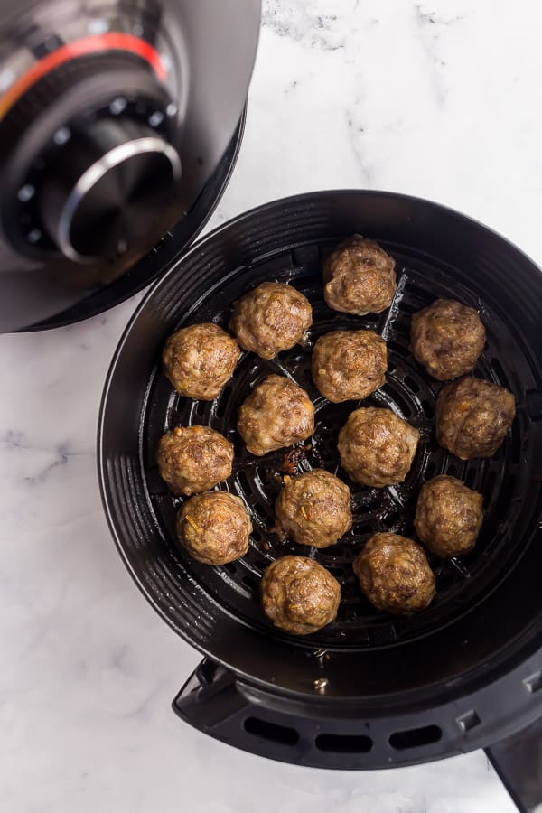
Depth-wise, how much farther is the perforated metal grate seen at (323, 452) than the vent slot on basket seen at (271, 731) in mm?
80
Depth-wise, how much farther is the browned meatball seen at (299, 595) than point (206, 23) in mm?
116
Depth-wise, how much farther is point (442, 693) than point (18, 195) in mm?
105
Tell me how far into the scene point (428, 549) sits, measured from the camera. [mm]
531
